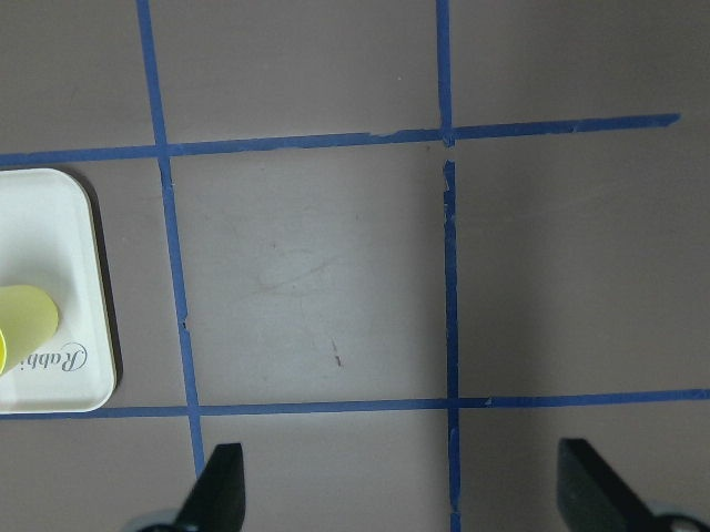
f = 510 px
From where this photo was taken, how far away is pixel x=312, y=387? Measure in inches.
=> about 18.6 in
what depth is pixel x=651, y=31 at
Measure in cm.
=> about 40.0 cm
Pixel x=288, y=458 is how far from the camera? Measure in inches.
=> about 19.2 in
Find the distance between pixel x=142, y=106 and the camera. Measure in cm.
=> about 42.8 cm
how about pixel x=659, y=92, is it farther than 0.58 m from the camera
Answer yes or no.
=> no
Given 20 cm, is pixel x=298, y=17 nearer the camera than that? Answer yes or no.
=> no
